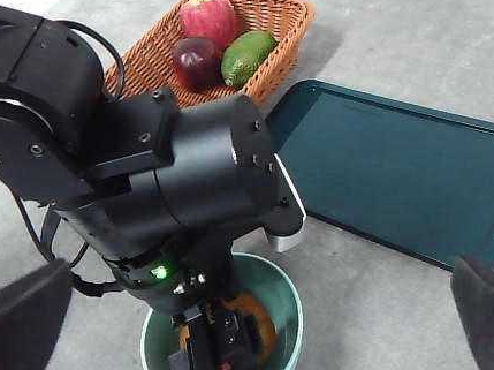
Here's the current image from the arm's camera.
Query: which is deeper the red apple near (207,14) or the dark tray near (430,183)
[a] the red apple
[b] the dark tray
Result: a
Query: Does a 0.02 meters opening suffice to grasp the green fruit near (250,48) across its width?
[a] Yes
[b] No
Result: b
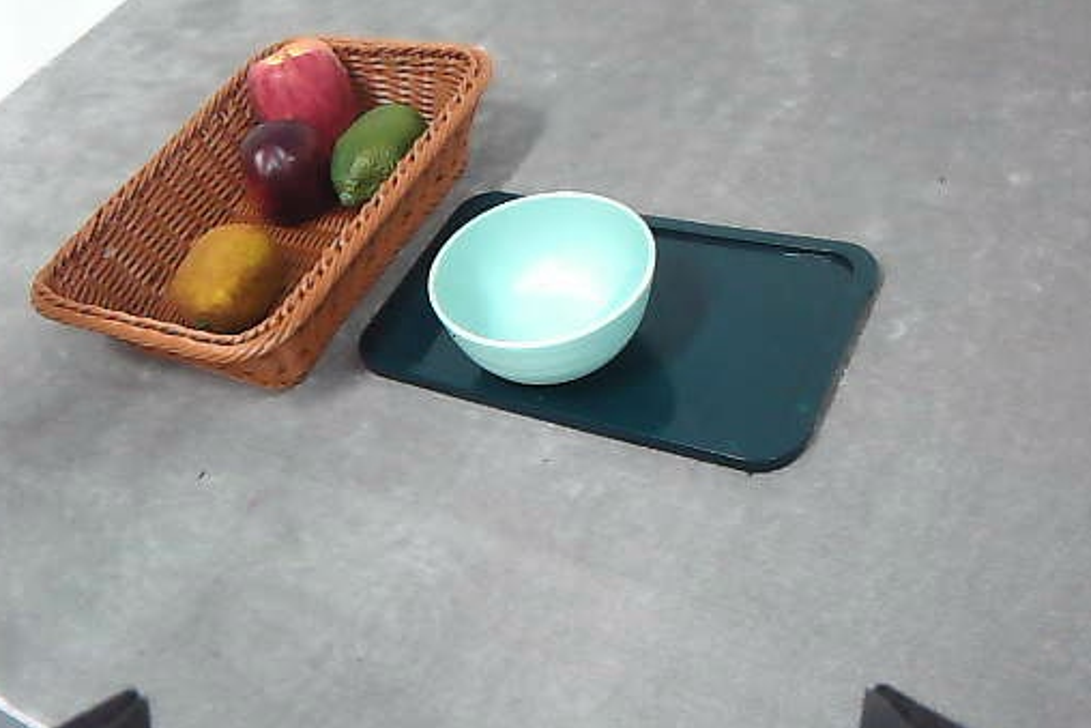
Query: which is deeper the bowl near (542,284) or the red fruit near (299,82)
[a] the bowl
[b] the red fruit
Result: b
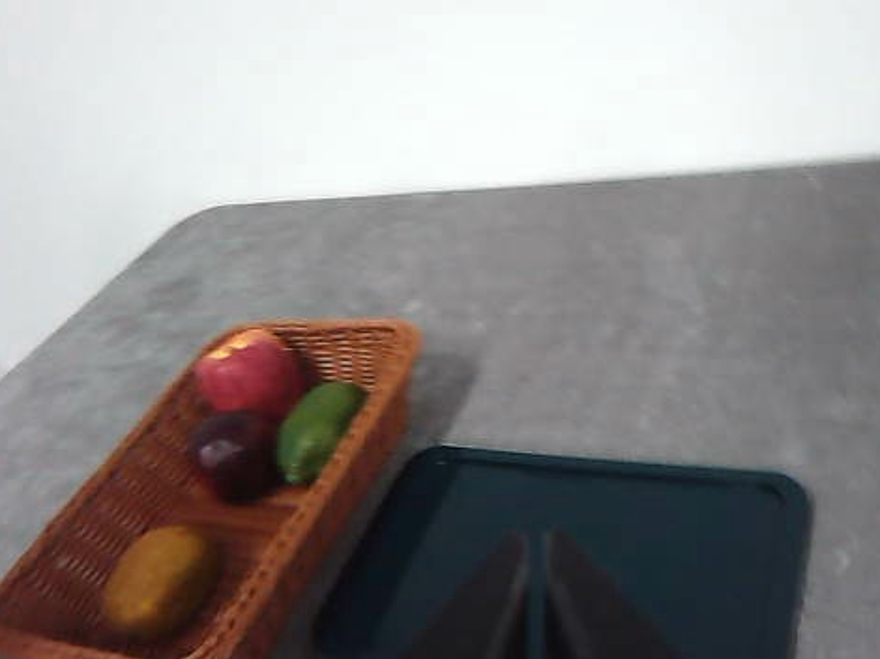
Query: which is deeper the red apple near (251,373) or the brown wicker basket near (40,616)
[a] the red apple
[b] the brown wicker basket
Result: a
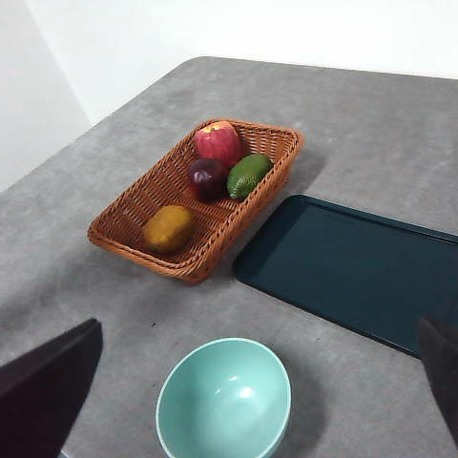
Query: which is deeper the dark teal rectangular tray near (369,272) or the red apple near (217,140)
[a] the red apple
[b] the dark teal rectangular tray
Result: a
